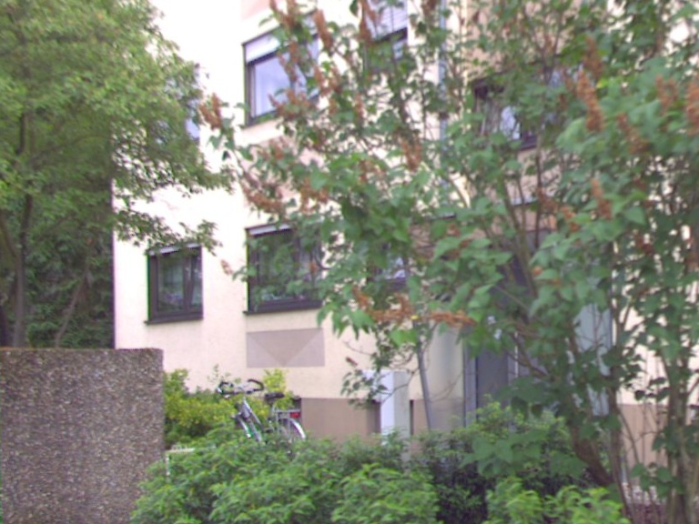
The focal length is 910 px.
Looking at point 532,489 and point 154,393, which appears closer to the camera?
point 532,489

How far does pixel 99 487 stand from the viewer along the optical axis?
7.77 m

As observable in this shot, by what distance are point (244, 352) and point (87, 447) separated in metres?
6.34

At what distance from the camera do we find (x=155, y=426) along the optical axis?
8.09m

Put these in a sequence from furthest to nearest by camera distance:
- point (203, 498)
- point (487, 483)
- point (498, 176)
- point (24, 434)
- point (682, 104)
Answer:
point (203, 498) > point (24, 434) > point (487, 483) > point (498, 176) > point (682, 104)

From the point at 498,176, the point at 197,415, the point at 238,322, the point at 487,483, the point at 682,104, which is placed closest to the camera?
the point at 682,104

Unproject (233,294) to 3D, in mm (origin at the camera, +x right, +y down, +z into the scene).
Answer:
(-1684, 508, 14435)

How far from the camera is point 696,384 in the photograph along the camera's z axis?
11.8 feet

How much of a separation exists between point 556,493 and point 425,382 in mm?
2949

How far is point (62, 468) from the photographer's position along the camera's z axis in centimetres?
763

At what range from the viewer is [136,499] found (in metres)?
7.91

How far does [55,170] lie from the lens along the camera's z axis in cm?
927

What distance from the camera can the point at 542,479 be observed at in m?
6.84

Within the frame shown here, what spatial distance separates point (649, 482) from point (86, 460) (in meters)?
4.93

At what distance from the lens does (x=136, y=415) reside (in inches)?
316

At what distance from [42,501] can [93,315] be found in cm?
1577

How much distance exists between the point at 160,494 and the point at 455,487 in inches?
110

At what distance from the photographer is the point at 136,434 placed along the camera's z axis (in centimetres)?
801

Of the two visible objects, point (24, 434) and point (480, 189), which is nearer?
point (480, 189)

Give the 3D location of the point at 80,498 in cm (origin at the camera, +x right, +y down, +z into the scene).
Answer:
(-209, 185, 768)

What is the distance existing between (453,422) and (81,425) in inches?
119

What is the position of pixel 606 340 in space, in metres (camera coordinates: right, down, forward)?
(1.09, 0.32, 3.74)

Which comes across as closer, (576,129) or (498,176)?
(576,129)
